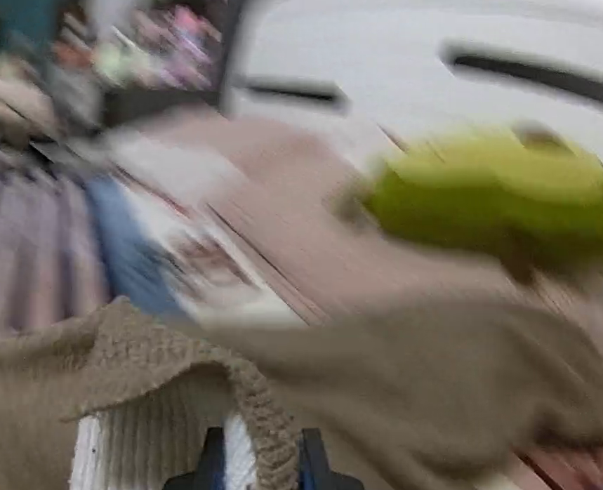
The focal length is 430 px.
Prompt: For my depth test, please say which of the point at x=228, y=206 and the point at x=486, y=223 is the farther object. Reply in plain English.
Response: Ranking the point at x=228, y=206 and the point at x=486, y=223 by depth, the farther comes out as the point at x=228, y=206.

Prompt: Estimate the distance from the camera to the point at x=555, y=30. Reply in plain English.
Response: The camera sees the point at x=555, y=30 at a depth of 24.5 inches.

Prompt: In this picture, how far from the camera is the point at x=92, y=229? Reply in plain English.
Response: From the lens, the point at x=92, y=229 is about 28.6 inches away.

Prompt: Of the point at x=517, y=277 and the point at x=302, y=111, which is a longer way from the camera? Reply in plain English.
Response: Of the point at x=517, y=277 and the point at x=302, y=111, the more distant from the viewpoint is the point at x=302, y=111.

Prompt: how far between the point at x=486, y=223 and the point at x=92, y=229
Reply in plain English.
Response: The direct distance between the point at x=486, y=223 and the point at x=92, y=229 works out to 25.5 inches.

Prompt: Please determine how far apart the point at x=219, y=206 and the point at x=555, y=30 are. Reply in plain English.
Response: The actual distance between the point at x=219, y=206 and the point at x=555, y=30 is close to 28.9 inches.

